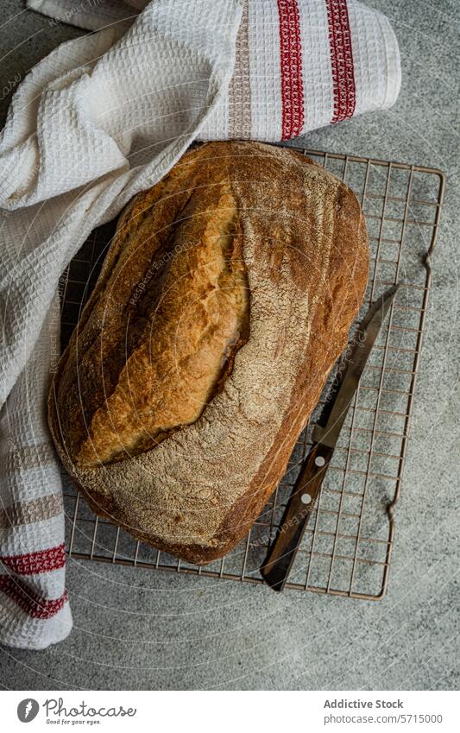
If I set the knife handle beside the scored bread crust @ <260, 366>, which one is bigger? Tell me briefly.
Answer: The scored bread crust is larger.
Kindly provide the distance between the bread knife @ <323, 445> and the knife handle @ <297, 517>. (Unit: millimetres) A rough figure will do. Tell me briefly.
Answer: About 54 mm, straight-line.
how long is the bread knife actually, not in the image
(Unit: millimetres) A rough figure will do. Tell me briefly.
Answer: Around 219 mm long.
